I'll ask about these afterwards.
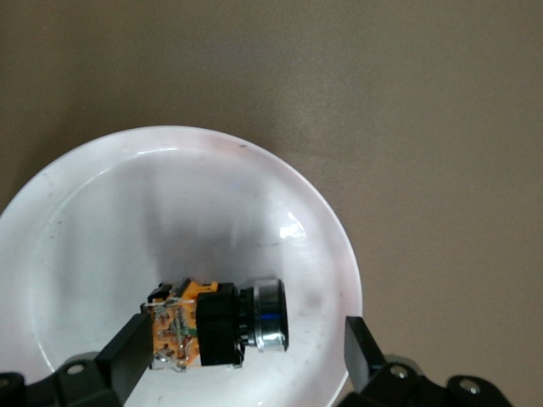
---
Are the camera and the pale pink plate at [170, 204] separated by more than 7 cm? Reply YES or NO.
YES.
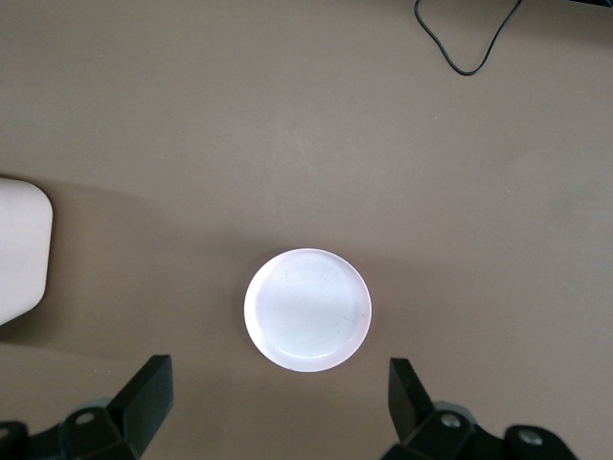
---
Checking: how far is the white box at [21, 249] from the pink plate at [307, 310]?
I get 38.8 cm.
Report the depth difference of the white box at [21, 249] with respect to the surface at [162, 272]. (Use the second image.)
-8.3 cm, approximately.
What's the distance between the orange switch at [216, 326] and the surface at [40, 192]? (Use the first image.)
Straight line: 10.4 cm.
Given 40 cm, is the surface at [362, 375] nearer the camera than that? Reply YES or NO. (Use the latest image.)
NO.
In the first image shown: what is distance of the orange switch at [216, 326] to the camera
The camera is 15.3 cm from the orange switch at [216, 326].
